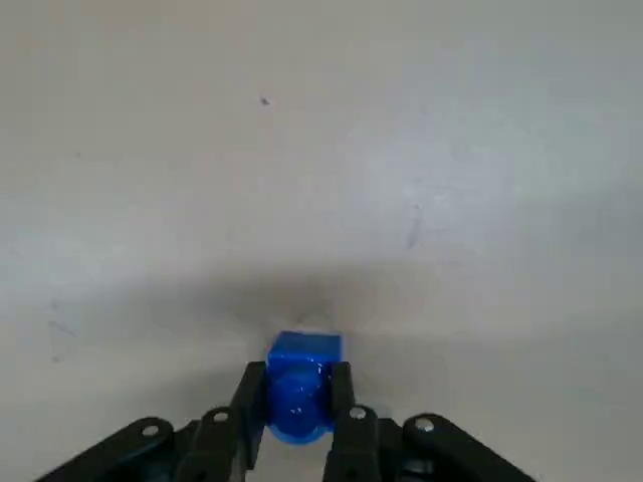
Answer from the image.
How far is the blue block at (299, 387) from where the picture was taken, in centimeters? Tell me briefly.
The distance between the lens and the blue block at (299, 387) is 14.3 centimeters.
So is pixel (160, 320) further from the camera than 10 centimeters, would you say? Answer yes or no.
yes
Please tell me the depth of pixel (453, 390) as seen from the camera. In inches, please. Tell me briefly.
From the lens, pixel (453, 390) is about 7.3 inches away.
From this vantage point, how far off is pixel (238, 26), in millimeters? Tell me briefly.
The distance from the camera to pixel (238, 26) is 194 millimeters.
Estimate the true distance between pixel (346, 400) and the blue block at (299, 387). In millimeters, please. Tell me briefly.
From pixel (346, 400) to the blue block at (299, 387) it is 30 millimeters.
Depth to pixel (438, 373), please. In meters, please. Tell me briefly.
Pixel (438, 373) sits 0.187 meters from the camera.
